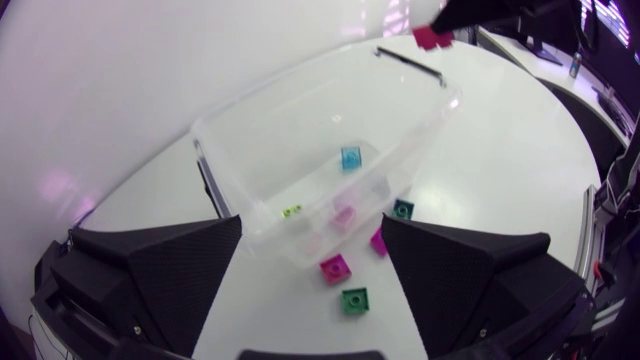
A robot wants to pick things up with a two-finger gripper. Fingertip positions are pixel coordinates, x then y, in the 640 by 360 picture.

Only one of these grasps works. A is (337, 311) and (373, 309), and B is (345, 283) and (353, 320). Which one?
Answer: A

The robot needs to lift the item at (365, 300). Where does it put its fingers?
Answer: [[339, 314], [370, 287]]

